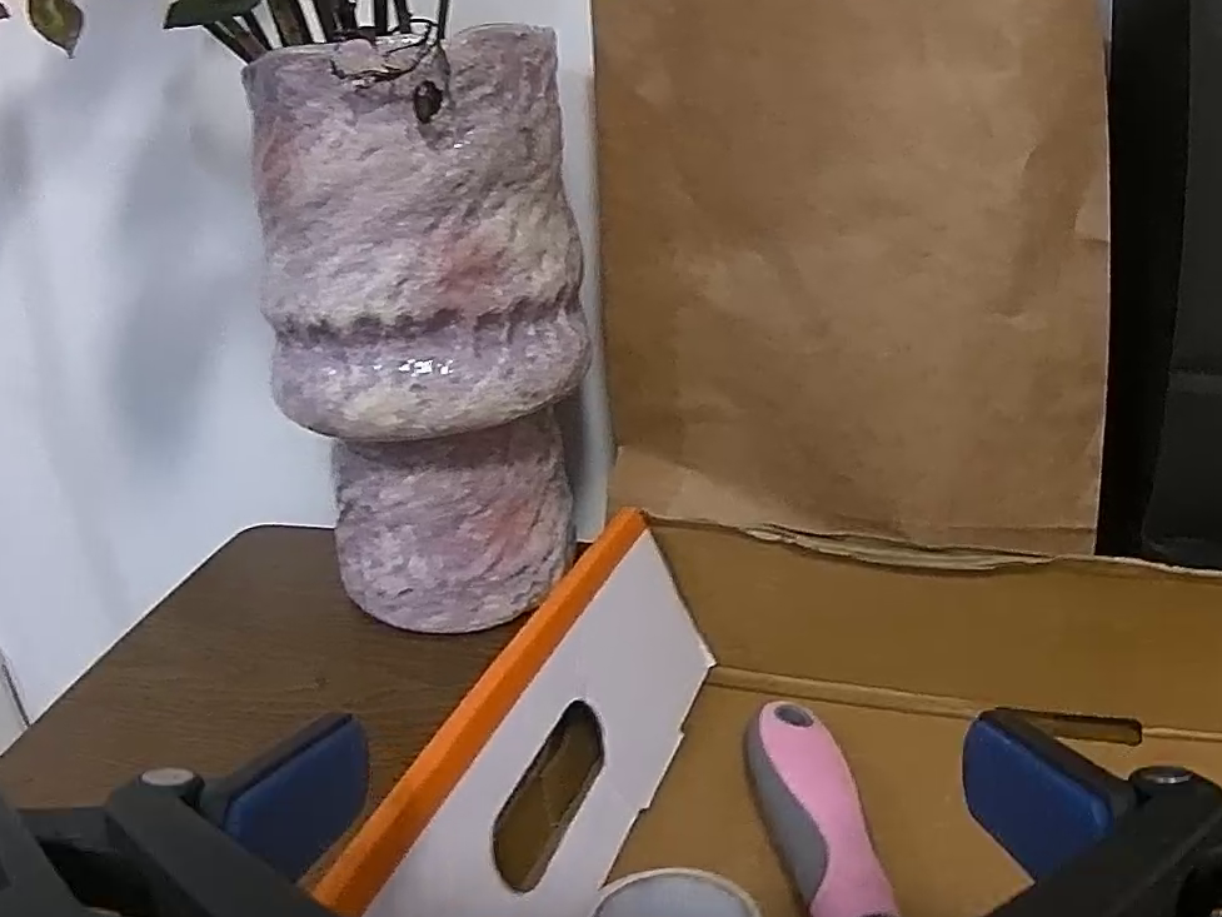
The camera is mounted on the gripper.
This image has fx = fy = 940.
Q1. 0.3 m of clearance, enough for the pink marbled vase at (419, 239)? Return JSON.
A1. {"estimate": true}

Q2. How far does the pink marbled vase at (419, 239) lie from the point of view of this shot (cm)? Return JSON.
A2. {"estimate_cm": 29.8}

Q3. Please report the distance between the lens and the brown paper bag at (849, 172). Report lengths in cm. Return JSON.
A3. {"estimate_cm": 32.2}

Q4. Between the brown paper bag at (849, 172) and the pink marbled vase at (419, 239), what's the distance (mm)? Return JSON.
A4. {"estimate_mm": 154}

